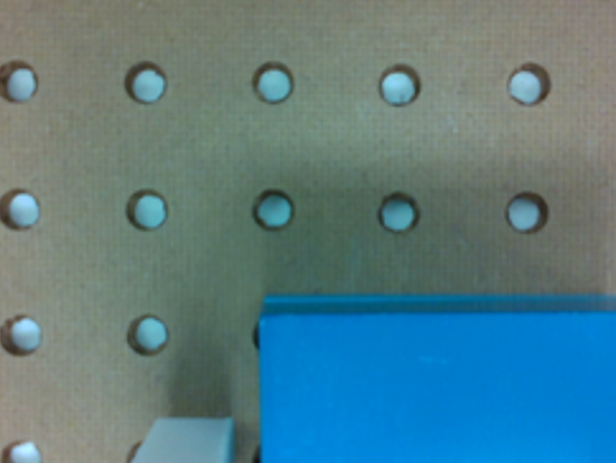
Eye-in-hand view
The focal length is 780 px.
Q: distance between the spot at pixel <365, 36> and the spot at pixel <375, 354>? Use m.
I get 0.064 meters.
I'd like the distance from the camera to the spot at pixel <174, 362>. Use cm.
It's roughly 15.2 centimeters from the lens.
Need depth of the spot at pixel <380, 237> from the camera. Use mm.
The camera is 153 millimeters from the spot at pixel <380, 237>.
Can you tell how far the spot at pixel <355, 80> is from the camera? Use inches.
Somewhere near 6.0 inches.
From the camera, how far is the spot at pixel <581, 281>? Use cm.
About 15.6 centimeters.
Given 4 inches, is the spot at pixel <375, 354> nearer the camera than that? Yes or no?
no
